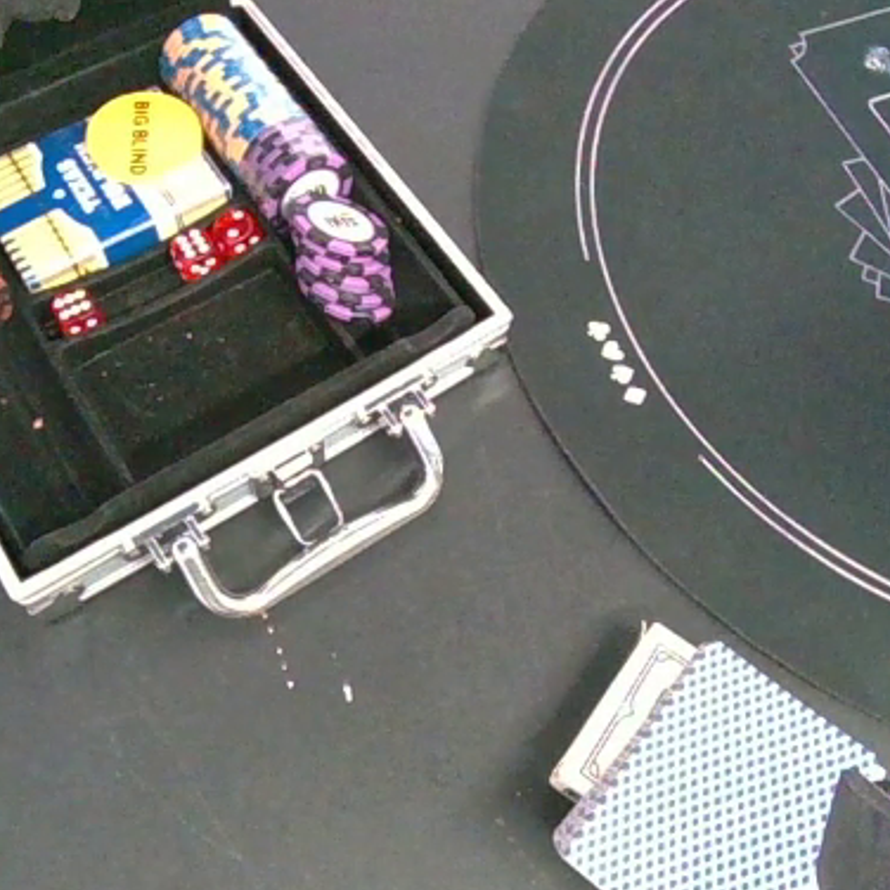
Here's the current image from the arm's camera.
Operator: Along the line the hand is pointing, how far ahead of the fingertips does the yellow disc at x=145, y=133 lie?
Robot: 34.1 cm
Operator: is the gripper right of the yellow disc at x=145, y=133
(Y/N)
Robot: Y
